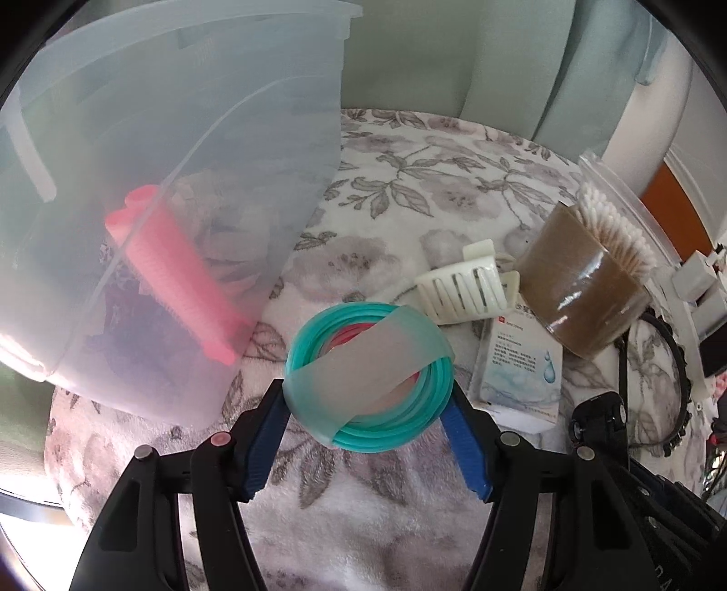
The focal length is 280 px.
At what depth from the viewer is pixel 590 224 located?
97 millimetres

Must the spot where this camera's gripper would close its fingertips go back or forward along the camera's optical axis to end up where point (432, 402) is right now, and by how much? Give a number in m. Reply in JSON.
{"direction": "back", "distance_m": 0.052}

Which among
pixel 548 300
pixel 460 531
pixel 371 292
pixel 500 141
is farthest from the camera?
pixel 500 141

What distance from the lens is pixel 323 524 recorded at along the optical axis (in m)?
0.095

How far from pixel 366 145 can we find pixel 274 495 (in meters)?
0.319

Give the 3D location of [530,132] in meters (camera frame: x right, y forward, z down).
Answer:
(0.229, 0.265, -0.245)

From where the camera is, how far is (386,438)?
0.240 ft

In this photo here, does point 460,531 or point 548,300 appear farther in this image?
point 548,300

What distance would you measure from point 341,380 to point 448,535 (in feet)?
0.307

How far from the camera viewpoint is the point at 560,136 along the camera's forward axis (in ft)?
0.822

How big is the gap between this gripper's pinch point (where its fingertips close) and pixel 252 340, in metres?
0.066

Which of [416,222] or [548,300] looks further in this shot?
[416,222]

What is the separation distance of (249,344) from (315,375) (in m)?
0.085

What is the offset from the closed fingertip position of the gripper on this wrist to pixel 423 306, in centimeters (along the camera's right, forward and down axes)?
(3.5, 2.4, -3.8)

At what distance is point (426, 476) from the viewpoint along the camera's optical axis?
0.350ft

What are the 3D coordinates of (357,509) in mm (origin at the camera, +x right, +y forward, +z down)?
(-2, 99, 86)

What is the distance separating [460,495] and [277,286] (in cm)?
15.3

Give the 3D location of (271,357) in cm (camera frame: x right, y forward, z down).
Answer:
(-4.8, 14.0, 2.4)

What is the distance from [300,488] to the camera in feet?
0.342

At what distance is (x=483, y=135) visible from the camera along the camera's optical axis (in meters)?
0.290

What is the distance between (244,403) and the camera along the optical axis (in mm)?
127

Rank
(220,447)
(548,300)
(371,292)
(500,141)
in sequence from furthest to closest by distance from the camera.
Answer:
(500,141)
(371,292)
(548,300)
(220,447)

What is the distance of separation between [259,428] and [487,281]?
0.369ft

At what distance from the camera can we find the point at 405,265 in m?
0.172

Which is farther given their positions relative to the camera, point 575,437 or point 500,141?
point 500,141

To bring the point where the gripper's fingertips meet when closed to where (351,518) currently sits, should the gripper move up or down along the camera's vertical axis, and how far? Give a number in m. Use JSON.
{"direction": "down", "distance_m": 0.056}

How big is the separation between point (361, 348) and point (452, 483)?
0.273ft
